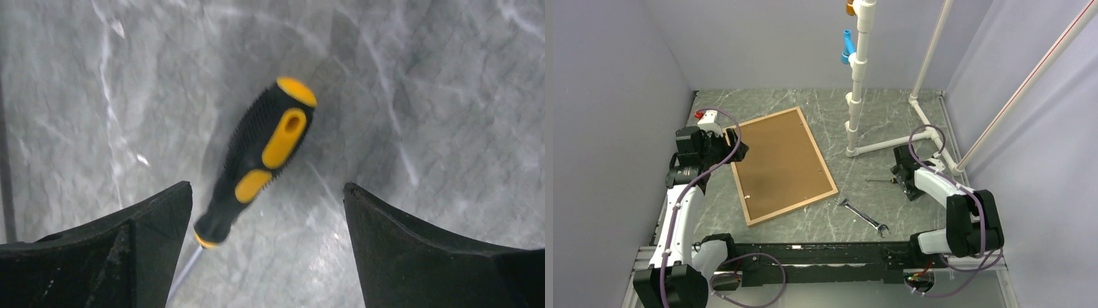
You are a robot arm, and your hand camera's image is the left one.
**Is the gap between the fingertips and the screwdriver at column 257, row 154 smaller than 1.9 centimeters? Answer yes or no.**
No.

